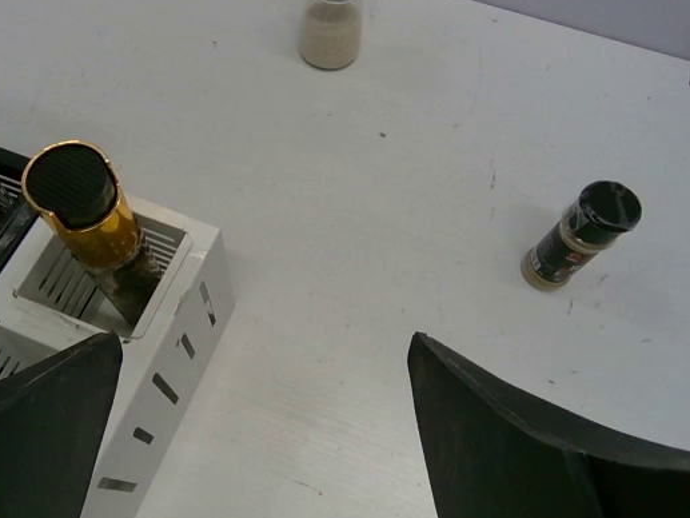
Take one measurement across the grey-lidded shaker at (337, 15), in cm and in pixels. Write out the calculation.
True size ≈ 5.5 cm
Opposite edges: (303, 12), (360, 17)
Apparent size = √((360 - 303)² + (17 - 12)²) = 57 px
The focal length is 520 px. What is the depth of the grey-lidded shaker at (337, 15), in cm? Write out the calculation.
Depth = focal length · true size / apparent size = 520 · 5.5 / 57 = 50.2 cm
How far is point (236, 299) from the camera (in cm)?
43.7
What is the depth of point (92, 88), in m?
0.528
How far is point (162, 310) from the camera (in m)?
0.296
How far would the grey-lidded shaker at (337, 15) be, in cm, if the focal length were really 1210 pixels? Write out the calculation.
Depth = focal length · true size / apparent size = 1210 · 5.5 / 57 = 116.8 cm
